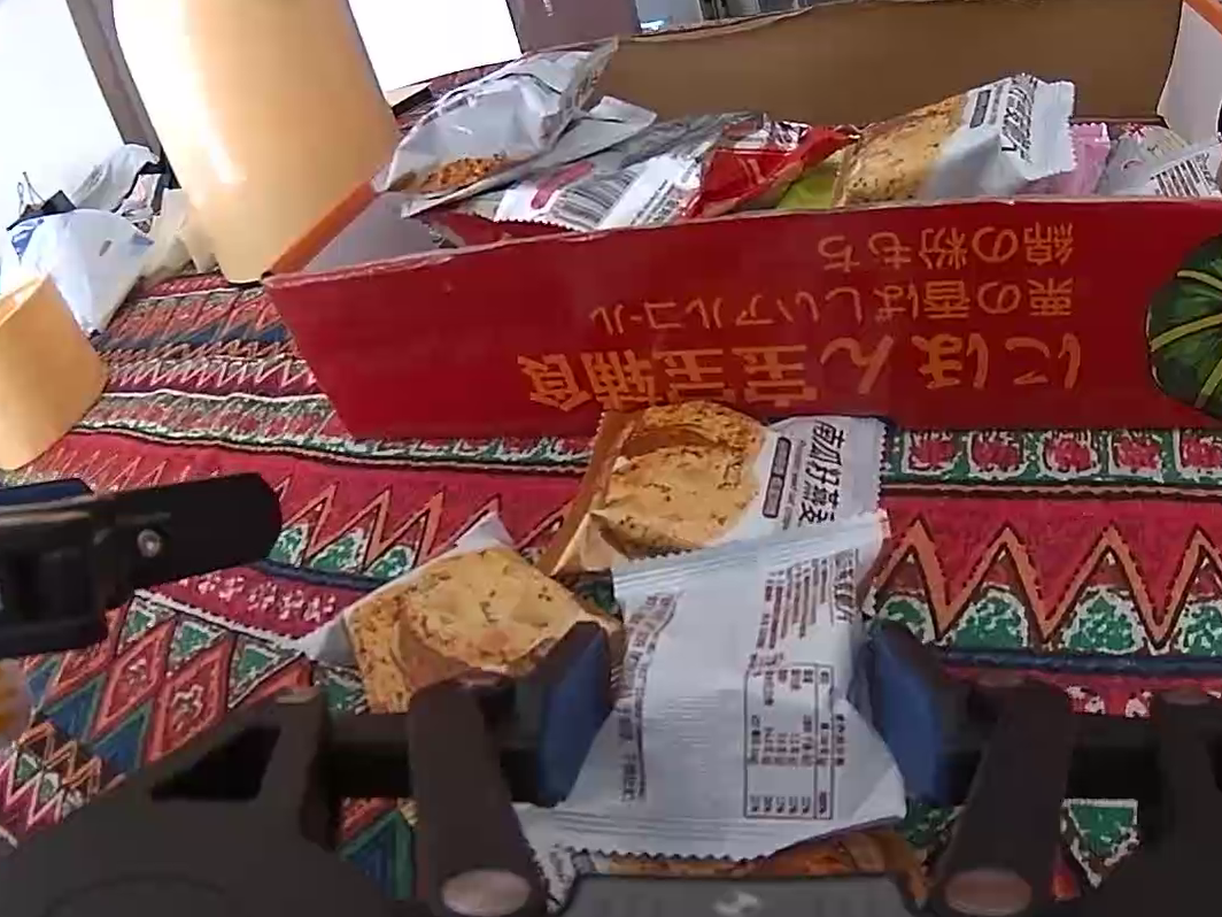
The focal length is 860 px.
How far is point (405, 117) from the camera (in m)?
0.663
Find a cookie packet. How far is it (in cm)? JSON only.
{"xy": [690, 475], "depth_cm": 20.6}
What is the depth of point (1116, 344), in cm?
19.1
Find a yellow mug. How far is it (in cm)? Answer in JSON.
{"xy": [21, 371], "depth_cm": 33.2}
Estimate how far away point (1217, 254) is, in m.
0.167
